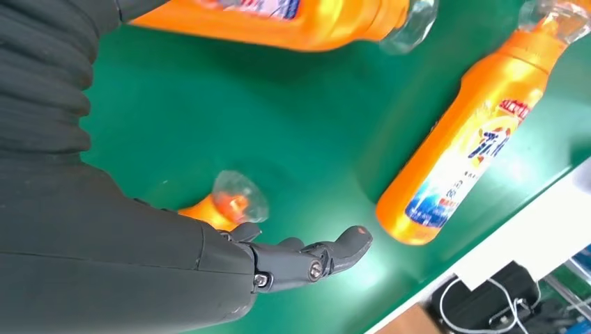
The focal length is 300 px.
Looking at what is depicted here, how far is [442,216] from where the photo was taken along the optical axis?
0.38 metres

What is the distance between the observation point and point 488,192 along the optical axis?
53.0cm

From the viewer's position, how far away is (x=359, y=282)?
55.5 cm

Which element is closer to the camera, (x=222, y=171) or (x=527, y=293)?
(x=222, y=171)

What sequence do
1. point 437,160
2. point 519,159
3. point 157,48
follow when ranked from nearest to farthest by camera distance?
point 157,48
point 437,160
point 519,159

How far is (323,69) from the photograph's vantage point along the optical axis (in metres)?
0.31

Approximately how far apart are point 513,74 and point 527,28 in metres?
0.05

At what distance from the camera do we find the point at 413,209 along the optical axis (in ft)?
1.26

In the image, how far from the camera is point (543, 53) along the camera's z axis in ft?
1.00

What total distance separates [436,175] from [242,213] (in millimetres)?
238

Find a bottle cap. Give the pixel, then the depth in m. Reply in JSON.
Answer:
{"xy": [233, 198], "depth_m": 0.306}

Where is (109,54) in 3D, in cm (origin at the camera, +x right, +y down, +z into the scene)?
(-14.9, -9.4, 24.0)

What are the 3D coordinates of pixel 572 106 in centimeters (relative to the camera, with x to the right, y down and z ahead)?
(44.3, -10.3, 47.4)

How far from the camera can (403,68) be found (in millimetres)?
337

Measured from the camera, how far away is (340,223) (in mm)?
441

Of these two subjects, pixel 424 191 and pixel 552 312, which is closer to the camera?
pixel 424 191

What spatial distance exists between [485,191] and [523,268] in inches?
12.40

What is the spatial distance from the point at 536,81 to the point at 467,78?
63 mm
